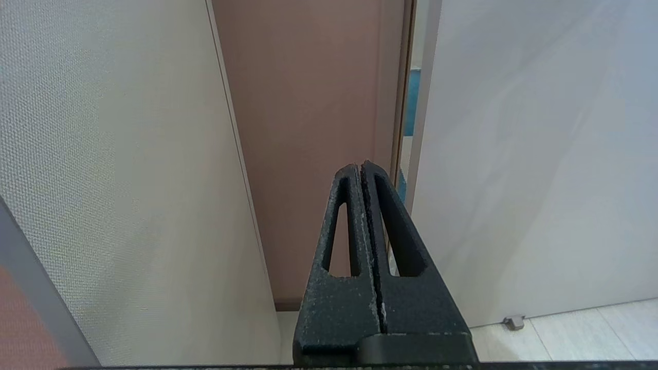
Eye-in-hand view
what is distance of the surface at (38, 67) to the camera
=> 17.0 centimetres
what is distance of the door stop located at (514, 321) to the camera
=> 82.7 centimetres
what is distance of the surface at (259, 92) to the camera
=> 61.9 centimetres
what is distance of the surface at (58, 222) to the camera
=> 17.9 centimetres
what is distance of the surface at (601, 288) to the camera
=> 80.6 centimetres
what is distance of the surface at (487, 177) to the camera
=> 57.7 centimetres
